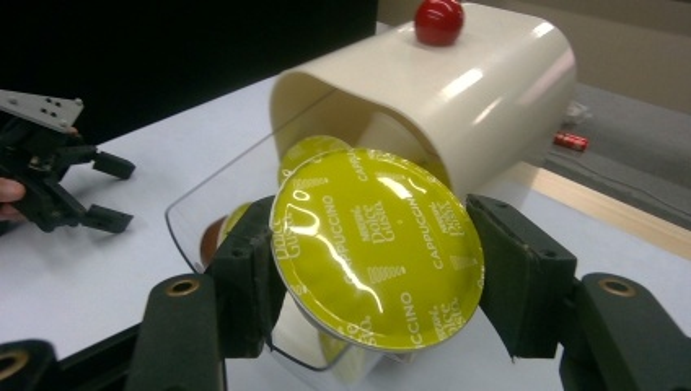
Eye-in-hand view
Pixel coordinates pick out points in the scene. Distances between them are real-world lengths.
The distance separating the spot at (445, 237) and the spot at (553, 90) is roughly 15.4 centimeters.
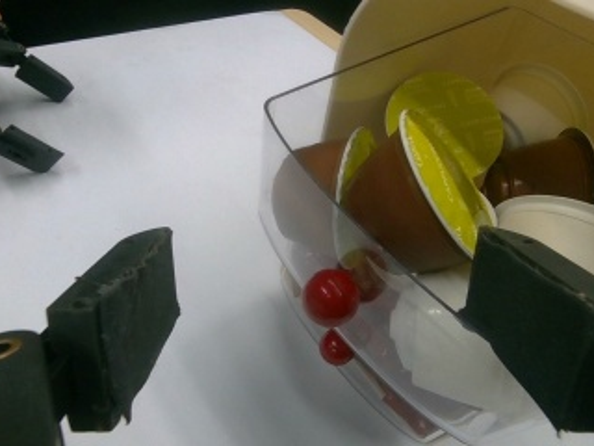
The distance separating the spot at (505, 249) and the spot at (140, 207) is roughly 26.3 centimeters.
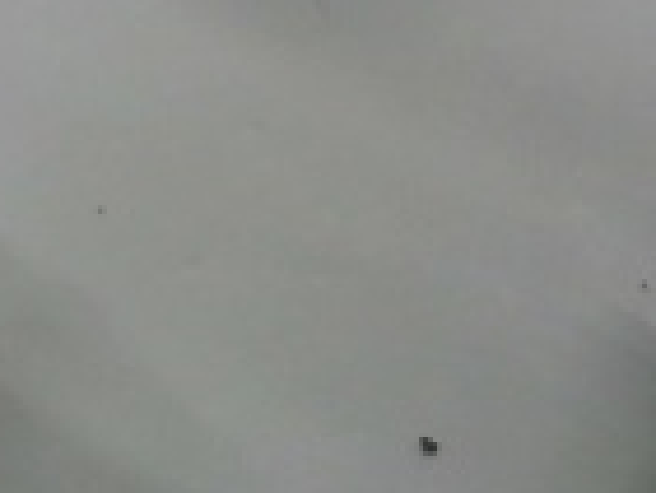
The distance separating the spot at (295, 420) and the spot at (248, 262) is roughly 1.9 centimeters.
